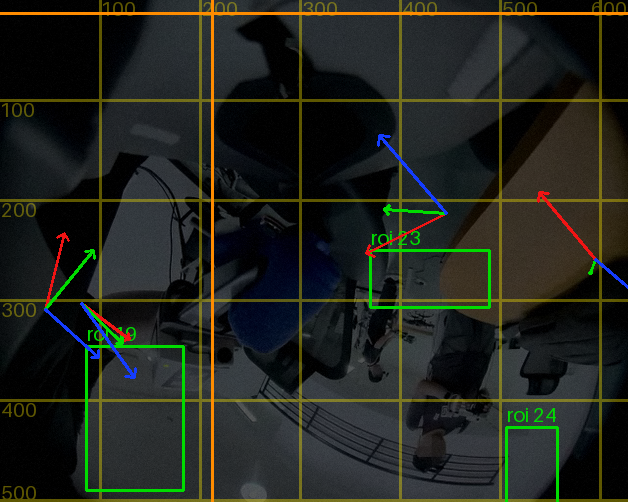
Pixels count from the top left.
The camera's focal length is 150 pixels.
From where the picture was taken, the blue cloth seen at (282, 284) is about 8.9 cm away.
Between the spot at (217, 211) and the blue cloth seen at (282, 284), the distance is 180.1 cm.
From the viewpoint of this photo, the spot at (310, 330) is 50.7 cm away.
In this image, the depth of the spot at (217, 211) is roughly 147.0 cm.
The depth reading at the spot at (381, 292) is 214.0 cm.
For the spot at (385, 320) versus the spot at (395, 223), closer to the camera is the spot at (395, 223).
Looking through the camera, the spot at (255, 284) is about 10.0 cm away.
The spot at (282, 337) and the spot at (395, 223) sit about 138.5 cm from each other.
